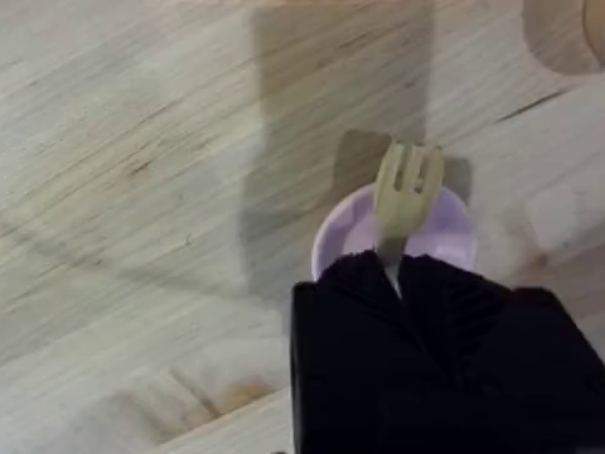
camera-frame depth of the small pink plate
about 21.4 centimetres
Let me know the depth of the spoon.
not found
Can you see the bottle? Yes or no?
no
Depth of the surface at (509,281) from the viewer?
about 24.9 centimetres
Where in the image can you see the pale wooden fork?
(407,189)
